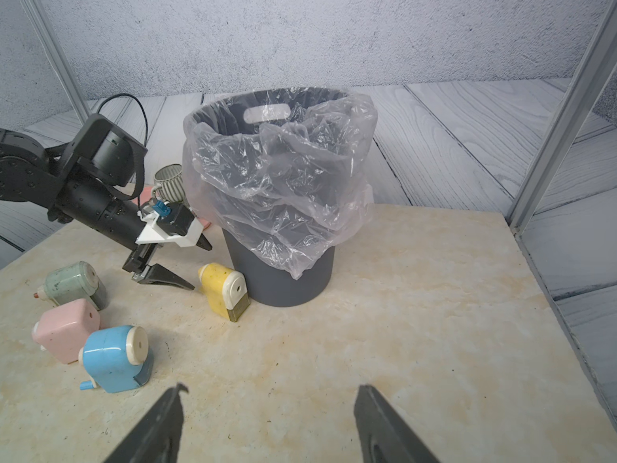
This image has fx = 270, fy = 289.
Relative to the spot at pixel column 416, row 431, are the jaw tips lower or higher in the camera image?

higher

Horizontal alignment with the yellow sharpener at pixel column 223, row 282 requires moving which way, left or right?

left

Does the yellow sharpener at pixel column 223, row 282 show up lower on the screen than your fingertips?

no

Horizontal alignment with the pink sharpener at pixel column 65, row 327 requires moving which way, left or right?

left

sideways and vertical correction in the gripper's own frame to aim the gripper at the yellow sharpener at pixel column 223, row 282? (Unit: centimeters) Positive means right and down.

(-7.8, 14.6)

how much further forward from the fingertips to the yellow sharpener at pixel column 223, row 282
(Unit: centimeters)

27.3

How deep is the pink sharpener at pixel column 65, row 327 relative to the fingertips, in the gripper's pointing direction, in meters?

0.225

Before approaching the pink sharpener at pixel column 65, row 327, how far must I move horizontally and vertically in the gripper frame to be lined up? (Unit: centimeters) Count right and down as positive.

(-30.1, 18.5)

